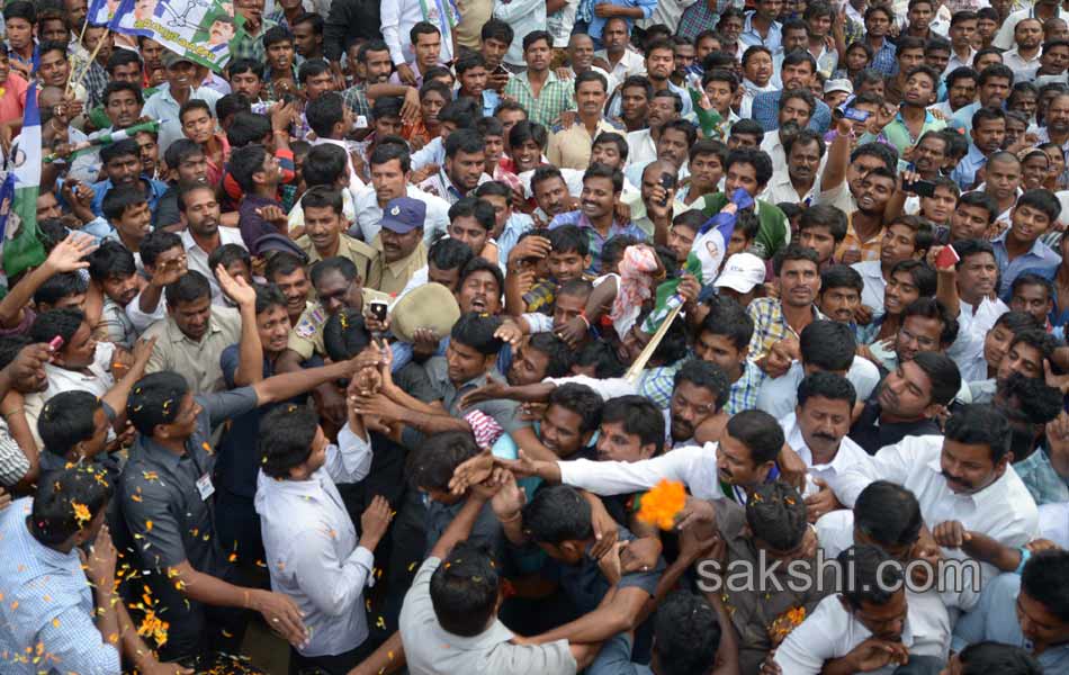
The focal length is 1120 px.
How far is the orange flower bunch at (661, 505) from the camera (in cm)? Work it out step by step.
Endpoints: (670, 480), (655, 528)
Physical span ≈ 19.3 cm
Span in pixels = √((670 − 655)² + (528 − 480)²) = 50 px
Distance = focal length × physical span ÷ span in pixels = 1120 × 19.3 ÷ 50 = 432.3 cm
